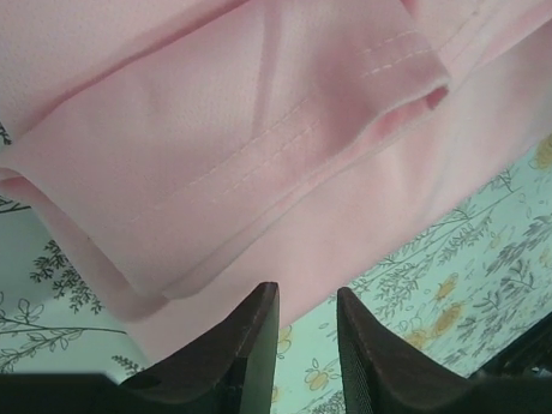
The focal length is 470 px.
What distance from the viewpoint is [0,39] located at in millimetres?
111

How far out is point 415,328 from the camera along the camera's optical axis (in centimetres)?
29.8

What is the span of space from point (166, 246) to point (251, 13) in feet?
0.210

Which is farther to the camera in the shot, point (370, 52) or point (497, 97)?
point (497, 97)

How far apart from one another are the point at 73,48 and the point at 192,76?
0.095 ft

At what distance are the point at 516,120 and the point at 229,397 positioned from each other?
19.4 centimetres

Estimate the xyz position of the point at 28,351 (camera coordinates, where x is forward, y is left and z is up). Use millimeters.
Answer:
(150, 78, -46)

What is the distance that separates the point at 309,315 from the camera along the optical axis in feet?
0.741

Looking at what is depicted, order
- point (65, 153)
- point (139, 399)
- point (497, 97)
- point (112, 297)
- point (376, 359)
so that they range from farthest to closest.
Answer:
1. point (497, 97)
2. point (112, 297)
3. point (65, 153)
4. point (376, 359)
5. point (139, 399)

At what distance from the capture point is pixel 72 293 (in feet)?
0.491

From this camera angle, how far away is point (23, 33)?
0.113 meters

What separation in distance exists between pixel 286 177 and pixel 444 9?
0.073 metres

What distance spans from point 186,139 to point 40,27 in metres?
0.041

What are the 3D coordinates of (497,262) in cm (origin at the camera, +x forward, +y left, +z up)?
(32.3, -15.8, -3.9)

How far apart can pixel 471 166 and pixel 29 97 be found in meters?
0.168

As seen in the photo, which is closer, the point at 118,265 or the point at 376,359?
the point at 376,359

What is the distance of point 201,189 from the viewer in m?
0.120

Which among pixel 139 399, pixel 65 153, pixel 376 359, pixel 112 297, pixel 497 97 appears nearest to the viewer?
pixel 139 399

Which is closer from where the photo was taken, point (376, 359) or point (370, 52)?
point (376, 359)

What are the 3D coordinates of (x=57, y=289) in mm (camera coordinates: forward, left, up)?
(146, 67, -25)

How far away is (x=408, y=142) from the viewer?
17.4 cm

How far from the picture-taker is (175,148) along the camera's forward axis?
11.9cm

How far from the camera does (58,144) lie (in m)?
0.110
